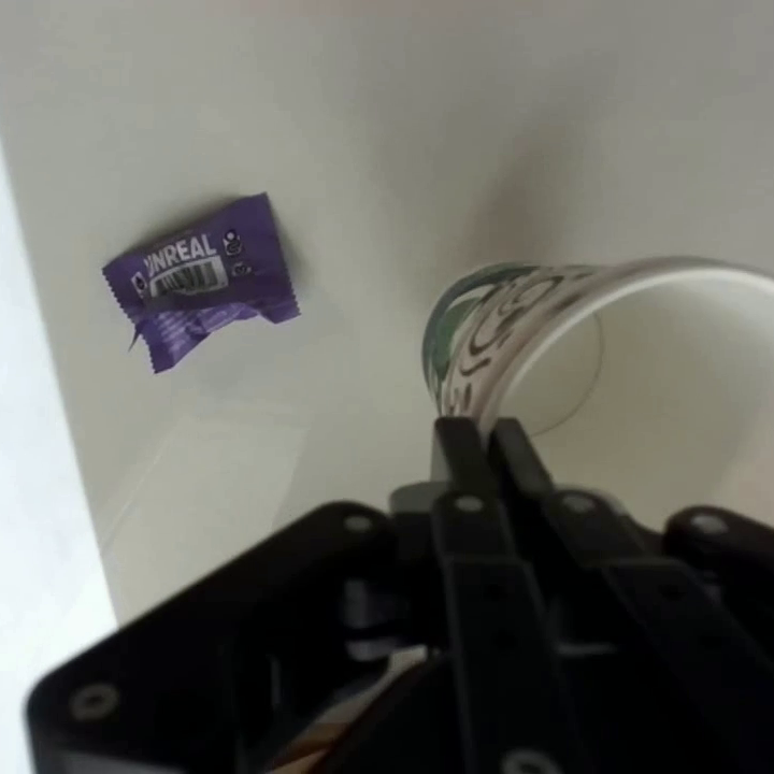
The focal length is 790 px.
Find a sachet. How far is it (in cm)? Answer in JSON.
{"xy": [202, 280], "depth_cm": 30.0}
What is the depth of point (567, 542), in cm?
11.7
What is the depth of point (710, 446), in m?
0.223
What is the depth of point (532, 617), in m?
0.093
